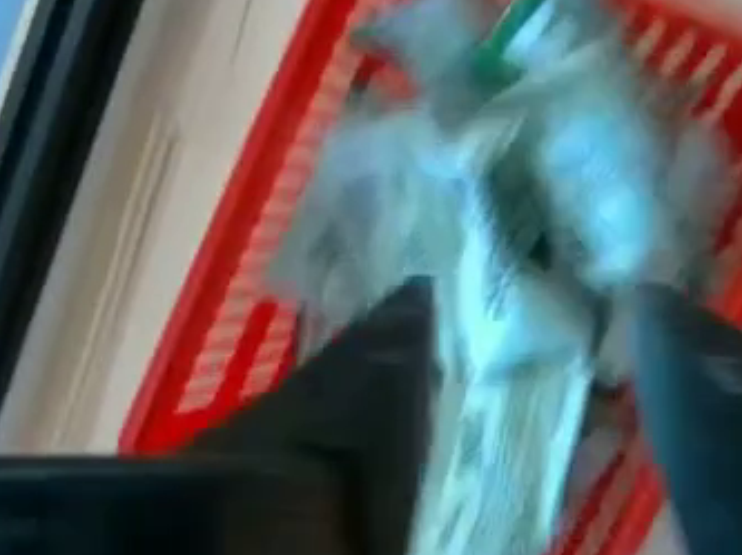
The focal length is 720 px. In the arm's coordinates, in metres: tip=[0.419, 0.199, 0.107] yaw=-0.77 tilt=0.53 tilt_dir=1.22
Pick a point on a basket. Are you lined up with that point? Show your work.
Basket: pixel (275, 212)
Where the gripper would land: (575, 310)
Offset right in the picture ≈ -0.072 m
Offset up in the picture ≈ 0.023 m
Picture right, in the arm's axes = (cos(yaw), sin(yaw)) = (cos(-0.77), sin(-0.77)) = (0.718, -0.696)
Picture up, in the arm's axes = (-sin(yaw), cos(yaw)) = (0.696, 0.718)
Move = offset right * picture right + offset up * picture up = -0.072 * (0.718, -0.696) + 0.023 * (0.696, 0.718) = (-0.036, 0.067) m
Goal = tip + move = (0.419, 0.199) + (-0.036, 0.067) = (0.383, 0.266) m
Length of the move = sqrt((-0.036)^2 + 0.067^2) = 0.076 m
Lined up (within 0.02 m)? 0.076 >= 0.02, so no
